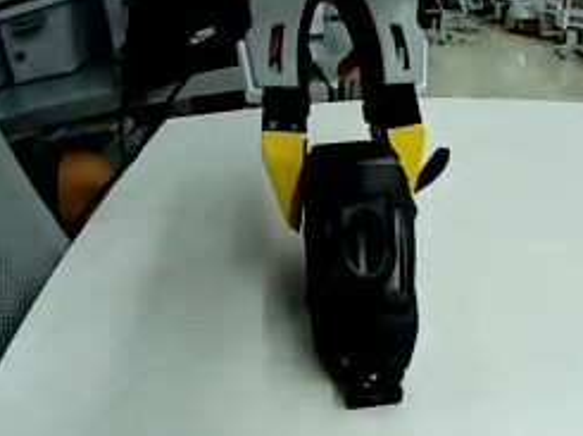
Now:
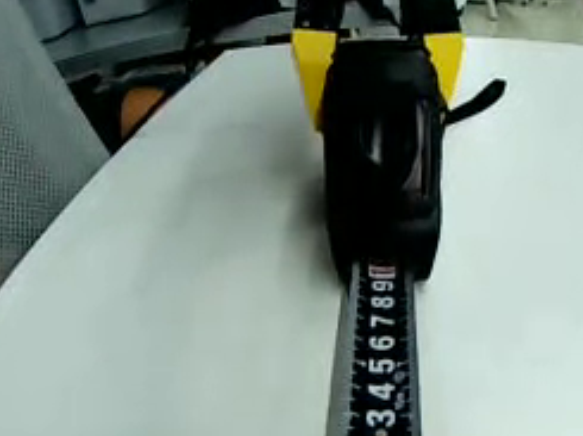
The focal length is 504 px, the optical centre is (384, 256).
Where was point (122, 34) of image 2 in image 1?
[53, 94]
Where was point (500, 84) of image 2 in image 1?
[445, 151]
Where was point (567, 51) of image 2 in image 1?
[499, 103]
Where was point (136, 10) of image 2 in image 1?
[66, 68]
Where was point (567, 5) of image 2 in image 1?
[483, 41]
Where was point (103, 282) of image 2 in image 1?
[91, 374]
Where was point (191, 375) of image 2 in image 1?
out of view
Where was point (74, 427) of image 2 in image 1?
out of view
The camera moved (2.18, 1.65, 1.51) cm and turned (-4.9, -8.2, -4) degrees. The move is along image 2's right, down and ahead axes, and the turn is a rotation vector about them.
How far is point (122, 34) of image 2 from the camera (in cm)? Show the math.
In image 1: (53, 94)
Lens distortion: too large to triangulate
Depth by eye ≈ 107.6 cm
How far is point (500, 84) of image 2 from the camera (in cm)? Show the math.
In image 1: (445, 151)
Lens distortion: too large to triangulate
Depth by eye ≈ 38.2 cm
